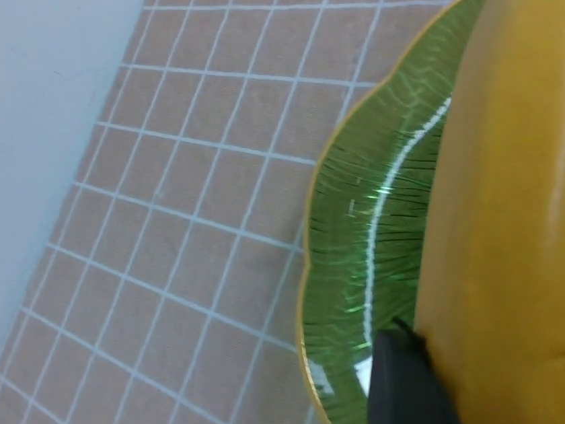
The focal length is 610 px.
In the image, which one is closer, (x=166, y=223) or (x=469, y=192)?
(x=469, y=192)

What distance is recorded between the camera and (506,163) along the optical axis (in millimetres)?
98

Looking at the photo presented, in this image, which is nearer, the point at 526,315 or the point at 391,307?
the point at 526,315

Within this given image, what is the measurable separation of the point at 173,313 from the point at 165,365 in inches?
1.25

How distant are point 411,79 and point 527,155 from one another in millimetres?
170

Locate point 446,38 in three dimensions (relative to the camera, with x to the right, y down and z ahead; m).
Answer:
(0.067, -0.071, 0.253)

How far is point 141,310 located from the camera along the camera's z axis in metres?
0.390

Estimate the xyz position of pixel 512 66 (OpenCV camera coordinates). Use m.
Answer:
(0.037, -0.024, 0.101)

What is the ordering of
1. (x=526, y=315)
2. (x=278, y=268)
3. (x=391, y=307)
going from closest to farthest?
(x=526, y=315), (x=391, y=307), (x=278, y=268)

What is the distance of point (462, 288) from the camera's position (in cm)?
9.8

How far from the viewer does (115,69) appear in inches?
19.55

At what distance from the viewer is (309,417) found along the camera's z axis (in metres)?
0.292

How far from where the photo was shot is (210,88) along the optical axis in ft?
1.432

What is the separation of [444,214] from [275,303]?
0.757ft

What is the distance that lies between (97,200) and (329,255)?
0.253 meters

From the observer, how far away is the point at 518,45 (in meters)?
0.102

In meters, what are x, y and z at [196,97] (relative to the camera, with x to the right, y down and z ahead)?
(-0.062, -0.083, 0.441)

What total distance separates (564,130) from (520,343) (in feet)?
0.108

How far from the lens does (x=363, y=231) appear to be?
0.264m

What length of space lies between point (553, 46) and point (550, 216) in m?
0.028

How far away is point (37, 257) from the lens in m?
0.467

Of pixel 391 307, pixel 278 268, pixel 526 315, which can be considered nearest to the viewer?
pixel 526 315
